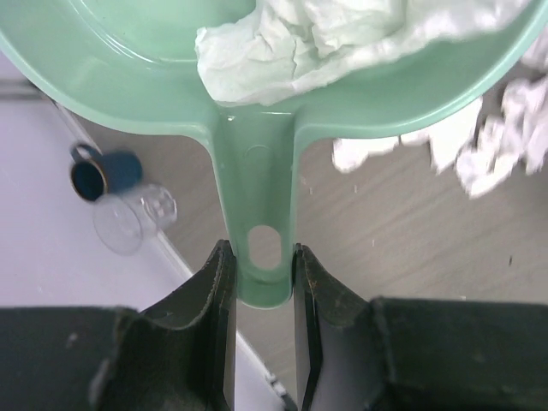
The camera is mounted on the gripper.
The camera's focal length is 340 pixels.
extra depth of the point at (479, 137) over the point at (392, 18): 24 cm
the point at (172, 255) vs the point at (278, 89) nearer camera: the point at (278, 89)
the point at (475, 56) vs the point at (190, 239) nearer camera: the point at (475, 56)
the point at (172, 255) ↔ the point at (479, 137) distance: 47 cm
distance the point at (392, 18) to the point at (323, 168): 31 cm
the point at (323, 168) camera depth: 42 cm
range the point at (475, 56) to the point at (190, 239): 48 cm
